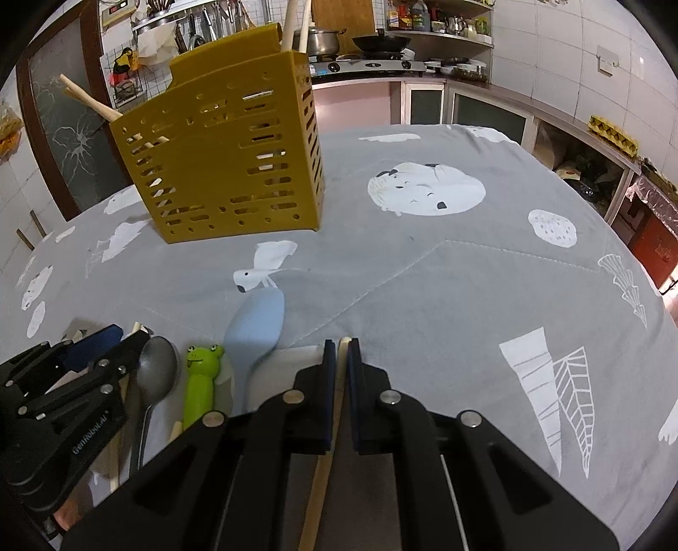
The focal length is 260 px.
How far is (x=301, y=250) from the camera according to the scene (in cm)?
17.9

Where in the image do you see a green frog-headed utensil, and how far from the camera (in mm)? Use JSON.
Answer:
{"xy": [204, 382], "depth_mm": 112}

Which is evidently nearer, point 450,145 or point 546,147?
point 450,145

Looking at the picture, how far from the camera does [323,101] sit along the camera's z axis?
0.945m

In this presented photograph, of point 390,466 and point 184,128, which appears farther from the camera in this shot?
point 184,128

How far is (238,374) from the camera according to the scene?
0.122 m

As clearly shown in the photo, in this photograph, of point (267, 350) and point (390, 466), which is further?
point (267, 350)

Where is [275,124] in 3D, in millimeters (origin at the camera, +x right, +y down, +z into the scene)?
(-39, -93, 136)

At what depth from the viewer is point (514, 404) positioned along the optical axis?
0.315 ft

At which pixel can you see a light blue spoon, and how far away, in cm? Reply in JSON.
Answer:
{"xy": [257, 331], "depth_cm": 13.7}

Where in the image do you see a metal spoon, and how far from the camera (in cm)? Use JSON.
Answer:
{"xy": [157, 369], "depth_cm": 11.5}

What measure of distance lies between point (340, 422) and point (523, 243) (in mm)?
180

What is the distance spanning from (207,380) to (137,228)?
0.769 ft

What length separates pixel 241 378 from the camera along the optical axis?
121 millimetres

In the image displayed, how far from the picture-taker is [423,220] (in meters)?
0.188

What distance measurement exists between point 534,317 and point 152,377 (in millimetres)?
227

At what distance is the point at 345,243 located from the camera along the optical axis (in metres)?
0.179

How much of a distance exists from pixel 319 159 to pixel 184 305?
0.505 ft

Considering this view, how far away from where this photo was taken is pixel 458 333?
0.127 m

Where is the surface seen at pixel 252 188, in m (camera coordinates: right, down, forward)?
(-0.062, -0.063, 0.170)
